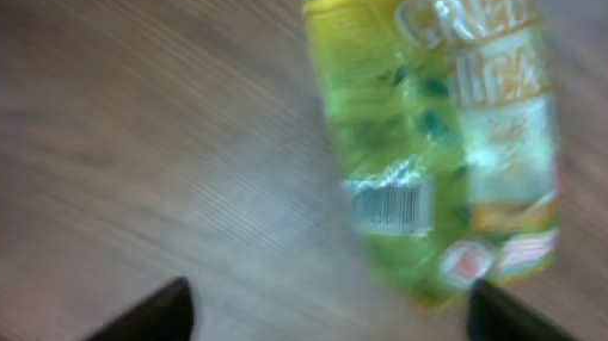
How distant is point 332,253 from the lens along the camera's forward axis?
0.639ft

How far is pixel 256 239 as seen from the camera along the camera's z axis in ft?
0.673

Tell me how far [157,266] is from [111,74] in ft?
0.362

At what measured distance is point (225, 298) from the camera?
226 millimetres

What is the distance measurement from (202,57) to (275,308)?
0.137m

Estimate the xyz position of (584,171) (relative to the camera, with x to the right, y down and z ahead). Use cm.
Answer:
(11.3, 0.0, 14.8)

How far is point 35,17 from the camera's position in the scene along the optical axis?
0.195 metres

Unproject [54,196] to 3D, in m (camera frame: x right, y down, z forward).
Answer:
(-0.146, 0.015, 0.236)

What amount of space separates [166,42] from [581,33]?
0.170 meters

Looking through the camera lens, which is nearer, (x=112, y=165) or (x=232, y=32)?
(x=232, y=32)

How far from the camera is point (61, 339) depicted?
284 mm

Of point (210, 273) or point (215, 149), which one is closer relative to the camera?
point (215, 149)

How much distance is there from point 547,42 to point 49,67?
9.07 inches

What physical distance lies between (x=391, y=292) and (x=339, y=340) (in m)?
0.045

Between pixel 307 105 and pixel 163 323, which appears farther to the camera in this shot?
pixel 307 105

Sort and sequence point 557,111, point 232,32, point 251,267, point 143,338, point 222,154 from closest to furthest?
point 143,338
point 557,111
point 232,32
point 222,154
point 251,267

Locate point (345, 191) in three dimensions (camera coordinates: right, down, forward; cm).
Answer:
(2.0, 1.0, 18.0)

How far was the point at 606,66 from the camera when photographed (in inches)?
5.23

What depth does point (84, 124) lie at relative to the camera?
0.210 metres

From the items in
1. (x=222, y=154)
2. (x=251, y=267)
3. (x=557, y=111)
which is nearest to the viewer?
(x=557, y=111)

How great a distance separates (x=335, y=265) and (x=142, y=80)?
13.1cm

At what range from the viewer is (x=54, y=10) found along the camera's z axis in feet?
0.624

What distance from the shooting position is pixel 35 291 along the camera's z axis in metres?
0.273
